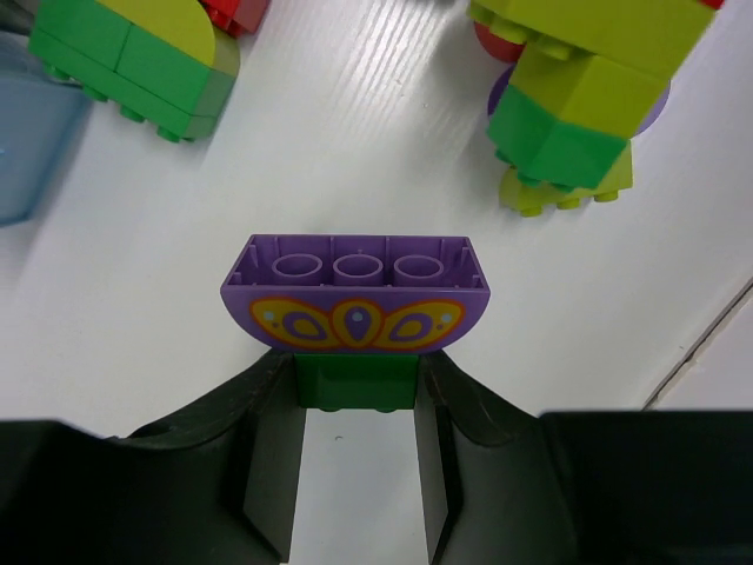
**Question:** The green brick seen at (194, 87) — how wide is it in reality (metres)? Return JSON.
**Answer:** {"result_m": 0.018}

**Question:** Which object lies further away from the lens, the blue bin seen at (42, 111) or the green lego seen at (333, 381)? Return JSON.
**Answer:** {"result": "blue bin"}

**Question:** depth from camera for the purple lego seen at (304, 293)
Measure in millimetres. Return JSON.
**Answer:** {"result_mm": 106}

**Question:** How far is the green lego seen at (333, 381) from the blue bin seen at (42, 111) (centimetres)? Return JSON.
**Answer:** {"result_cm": 16.6}

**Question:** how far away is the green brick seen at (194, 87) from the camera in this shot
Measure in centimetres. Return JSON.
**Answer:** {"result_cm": 17.4}

